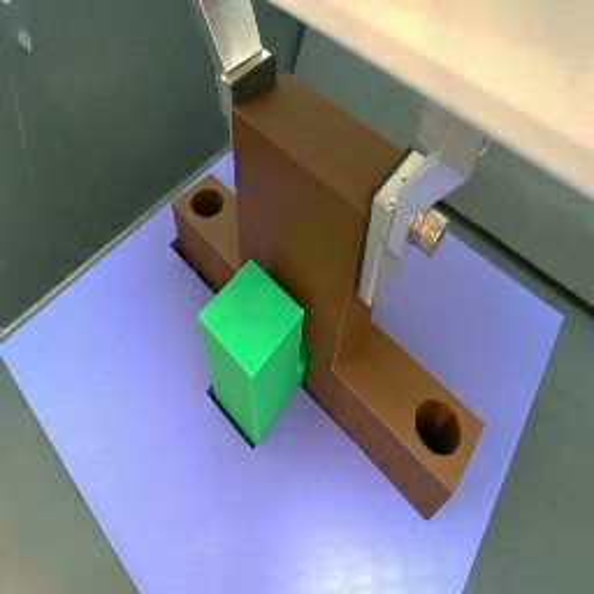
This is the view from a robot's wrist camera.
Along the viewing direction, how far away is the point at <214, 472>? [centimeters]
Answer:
Around 16.7 cm.
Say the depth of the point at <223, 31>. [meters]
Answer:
Around 0.124 m.
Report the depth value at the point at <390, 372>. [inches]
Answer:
Around 6.3 in.
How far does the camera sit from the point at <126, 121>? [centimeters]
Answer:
Around 28.2 cm.
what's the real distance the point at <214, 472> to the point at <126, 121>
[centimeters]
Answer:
Around 22.1 cm.
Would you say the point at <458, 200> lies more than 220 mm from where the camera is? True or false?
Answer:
True.
